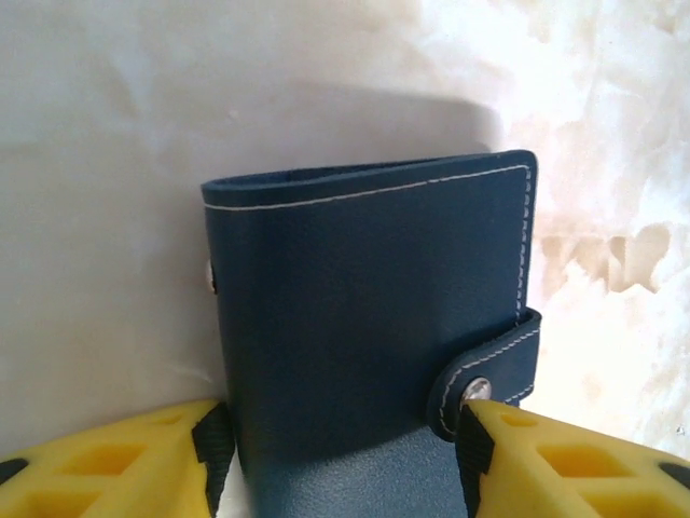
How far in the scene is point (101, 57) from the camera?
2.60 inches

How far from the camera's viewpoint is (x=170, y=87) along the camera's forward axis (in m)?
0.072

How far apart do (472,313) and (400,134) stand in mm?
44

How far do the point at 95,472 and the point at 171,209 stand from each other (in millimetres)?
45

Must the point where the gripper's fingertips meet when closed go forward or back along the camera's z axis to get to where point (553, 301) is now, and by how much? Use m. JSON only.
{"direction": "forward", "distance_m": 0.044}

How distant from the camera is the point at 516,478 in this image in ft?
0.208

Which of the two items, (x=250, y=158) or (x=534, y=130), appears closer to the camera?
(x=250, y=158)

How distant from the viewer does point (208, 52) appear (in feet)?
0.239

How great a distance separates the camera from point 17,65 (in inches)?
2.43

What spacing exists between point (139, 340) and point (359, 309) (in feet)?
0.138

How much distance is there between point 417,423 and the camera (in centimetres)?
9.6

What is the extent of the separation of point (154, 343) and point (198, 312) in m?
0.010

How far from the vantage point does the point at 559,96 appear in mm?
115

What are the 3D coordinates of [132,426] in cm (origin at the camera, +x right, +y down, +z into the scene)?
(-3.7, 2.9, 7.5)

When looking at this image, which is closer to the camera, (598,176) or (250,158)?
(250,158)

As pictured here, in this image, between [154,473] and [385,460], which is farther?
[385,460]

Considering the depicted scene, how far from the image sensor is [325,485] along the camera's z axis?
0.291 feet

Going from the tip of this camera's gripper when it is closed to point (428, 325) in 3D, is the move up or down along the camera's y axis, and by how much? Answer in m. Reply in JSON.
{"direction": "up", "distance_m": 0.021}

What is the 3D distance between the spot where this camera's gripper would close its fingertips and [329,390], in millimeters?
15

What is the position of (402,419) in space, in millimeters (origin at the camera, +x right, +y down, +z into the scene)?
(14, 34, 93)

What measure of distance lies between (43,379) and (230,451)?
41 millimetres

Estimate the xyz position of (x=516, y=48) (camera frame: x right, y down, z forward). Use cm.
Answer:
(4.4, -5.3, 10.4)

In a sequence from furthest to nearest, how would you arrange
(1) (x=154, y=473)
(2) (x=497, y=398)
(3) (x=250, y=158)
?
(2) (x=497, y=398)
(3) (x=250, y=158)
(1) (x=154, y=473)

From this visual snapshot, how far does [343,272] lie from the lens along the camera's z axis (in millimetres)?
76

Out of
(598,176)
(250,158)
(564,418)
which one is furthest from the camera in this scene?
(564,418)

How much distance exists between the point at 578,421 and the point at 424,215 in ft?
0.447

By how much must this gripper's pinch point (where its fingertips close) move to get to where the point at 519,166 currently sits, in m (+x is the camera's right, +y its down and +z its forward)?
(0.040, -0.056, 0.000)
